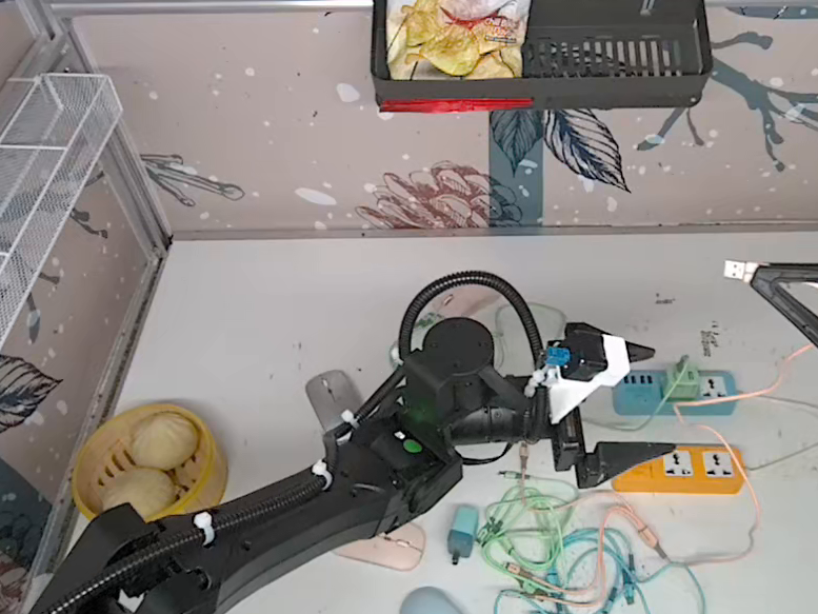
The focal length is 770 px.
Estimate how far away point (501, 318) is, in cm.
111.3
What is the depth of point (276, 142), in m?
1.155
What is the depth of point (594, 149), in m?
1.177
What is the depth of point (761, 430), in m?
1.006
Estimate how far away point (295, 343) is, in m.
1.099
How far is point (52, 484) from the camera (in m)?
0.987
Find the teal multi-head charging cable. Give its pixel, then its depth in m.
(560, 592), 0.854 m
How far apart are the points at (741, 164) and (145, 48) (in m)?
0.884
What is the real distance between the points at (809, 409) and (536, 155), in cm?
53.3
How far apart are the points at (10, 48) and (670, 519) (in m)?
0.988
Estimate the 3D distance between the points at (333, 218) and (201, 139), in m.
0.234
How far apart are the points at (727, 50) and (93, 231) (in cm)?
93.3
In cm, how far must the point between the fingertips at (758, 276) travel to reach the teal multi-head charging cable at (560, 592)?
49.4
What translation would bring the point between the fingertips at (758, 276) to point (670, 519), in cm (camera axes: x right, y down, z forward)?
4.1, 28.3, 41.5
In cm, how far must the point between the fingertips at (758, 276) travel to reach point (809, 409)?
56.5
